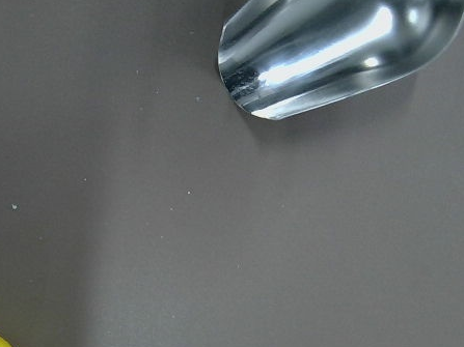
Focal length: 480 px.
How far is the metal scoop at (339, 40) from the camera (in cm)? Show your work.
True span ≈ 13.7 cm
Edge pixels: (220, 40), (451, 40)
Span in the image = 451 − 220 = 231 px
Distance from the camera = focal length × true span ÷ span in the image = 480 × 13.7 ÷ 231 = 28.5 cm
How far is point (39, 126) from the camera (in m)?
0.32
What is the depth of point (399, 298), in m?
0.34
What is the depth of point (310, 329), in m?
0.34
